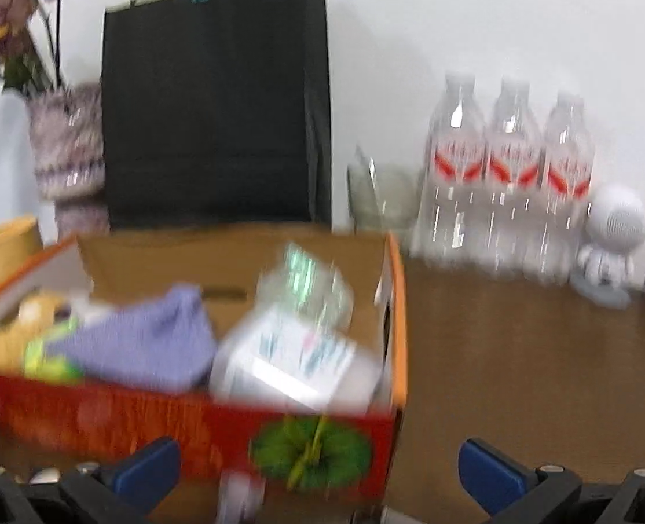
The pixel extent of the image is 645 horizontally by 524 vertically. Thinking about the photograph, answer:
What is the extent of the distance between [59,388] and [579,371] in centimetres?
37.4

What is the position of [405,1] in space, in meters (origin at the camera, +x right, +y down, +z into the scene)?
(0.094, -0.311, 0.432)

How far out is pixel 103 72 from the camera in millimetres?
423

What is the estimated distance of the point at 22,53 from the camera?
0.379 meters

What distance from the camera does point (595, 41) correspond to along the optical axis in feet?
1.275

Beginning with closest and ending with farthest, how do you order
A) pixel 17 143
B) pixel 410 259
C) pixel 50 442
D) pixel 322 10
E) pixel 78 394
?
pixel 78 394, pixel 50 442, pixel 322 10, pixel 410 259, pixel 17 143

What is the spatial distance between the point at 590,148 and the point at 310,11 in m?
0.324

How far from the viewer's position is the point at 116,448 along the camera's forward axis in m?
0.203

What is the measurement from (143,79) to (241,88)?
123 mm

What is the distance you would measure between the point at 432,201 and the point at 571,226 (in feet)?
0.551

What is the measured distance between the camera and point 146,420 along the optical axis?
18.8cm

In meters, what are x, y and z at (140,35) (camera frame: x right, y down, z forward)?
(-0.199, -0.265, 0.407)

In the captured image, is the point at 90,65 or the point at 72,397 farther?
the point at 90,65

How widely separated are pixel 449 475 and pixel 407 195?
331 mm

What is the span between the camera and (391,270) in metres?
0.314

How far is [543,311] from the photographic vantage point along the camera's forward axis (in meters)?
0.398

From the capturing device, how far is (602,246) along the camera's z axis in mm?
426

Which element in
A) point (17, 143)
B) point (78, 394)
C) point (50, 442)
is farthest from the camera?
point (17, 143)

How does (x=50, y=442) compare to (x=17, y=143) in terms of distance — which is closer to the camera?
(x=50, y=442)

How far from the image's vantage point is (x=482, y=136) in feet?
1.411

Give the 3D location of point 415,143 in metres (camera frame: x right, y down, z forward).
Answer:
(0.110, -0.144, 0.498)

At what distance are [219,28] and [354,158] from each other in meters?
0.226

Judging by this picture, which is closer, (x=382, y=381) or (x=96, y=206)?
(x=382, y=381)
